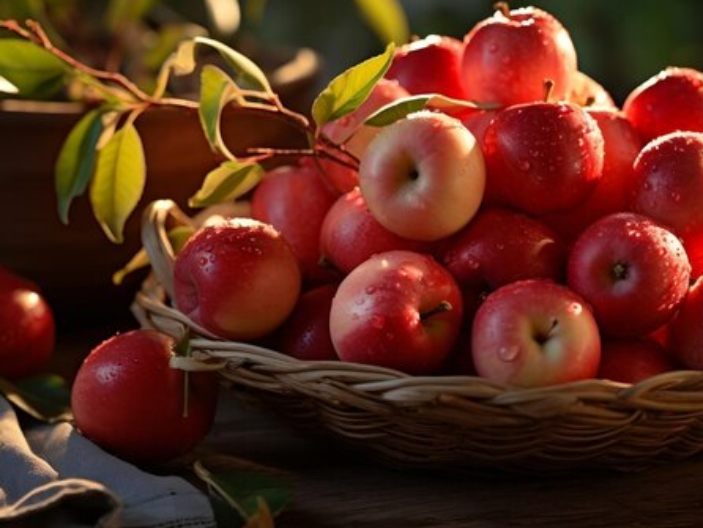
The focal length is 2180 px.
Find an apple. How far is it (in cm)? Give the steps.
Pixel: (142, 399)
Edge pixels: (78, 371), (210, 427)
Size in pixels = sqrt((210 - 78)^2 + (427 - 371)^2) = 143 px
True size: about 7.6 cm
Depth = focal length * true size / size in pixels = 2180 * 7.6 / 143 = 115.9 cm
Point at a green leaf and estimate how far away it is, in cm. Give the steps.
Pixel: (415, 106)
Edge pixels: (364, 120), (478, 104)
Size in pixels = sqrt((478 - 364)^2 + (120 - 104)^2) = 115 px
True size: about 6.0 cm
Depth = focal length * true size / size in pixels = 2180 * 6.0 / 115 = 113.7 cm
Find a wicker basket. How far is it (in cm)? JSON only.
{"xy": [524, 415], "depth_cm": 107.3}
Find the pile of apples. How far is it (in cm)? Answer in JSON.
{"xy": [517, 229], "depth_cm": 115.5}
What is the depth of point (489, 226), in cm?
115.6
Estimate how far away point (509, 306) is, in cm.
109.5
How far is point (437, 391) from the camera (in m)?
1.065
